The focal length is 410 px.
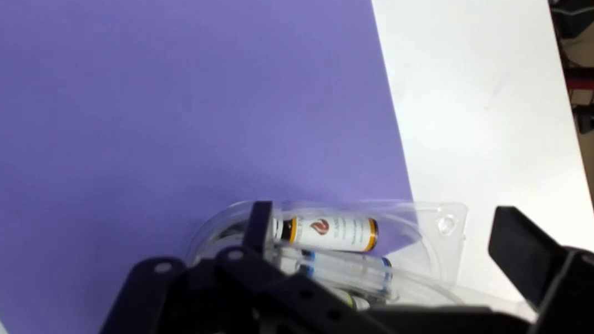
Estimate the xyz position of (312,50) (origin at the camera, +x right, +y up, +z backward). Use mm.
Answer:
(9, 70, -245)

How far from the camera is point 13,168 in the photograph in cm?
21.6

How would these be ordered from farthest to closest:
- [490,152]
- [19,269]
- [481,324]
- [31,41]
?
[490,152] > [19,269] > [31,41] > [481,324]

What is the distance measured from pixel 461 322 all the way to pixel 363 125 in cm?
18.5

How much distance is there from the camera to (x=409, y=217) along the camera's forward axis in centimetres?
29.1

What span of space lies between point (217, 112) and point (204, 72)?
2.3cm

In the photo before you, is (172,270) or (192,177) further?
(192,177)

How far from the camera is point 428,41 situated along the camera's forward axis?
26.6 centimetres

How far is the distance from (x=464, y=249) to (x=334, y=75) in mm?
174

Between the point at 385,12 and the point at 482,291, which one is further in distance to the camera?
the point at 482,291

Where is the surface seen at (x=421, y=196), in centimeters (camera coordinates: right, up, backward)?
(9.0, -2.1, -29.1)

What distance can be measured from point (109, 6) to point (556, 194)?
0.35 meters

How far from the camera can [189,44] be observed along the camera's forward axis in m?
0.23

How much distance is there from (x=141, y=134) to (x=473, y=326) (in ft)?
0.64

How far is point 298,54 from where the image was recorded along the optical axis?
243 millimetres

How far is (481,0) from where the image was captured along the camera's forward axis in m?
0.27

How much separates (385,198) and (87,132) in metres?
0.19

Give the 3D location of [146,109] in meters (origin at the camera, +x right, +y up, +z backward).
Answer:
(-0.083, 0.032, -0.227)

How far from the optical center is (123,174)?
231mm

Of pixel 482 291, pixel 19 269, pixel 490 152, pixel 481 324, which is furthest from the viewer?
pixel 482 291

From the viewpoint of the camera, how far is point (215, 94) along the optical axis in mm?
235

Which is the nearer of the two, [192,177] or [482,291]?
[192,177]

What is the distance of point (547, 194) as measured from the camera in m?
0.33
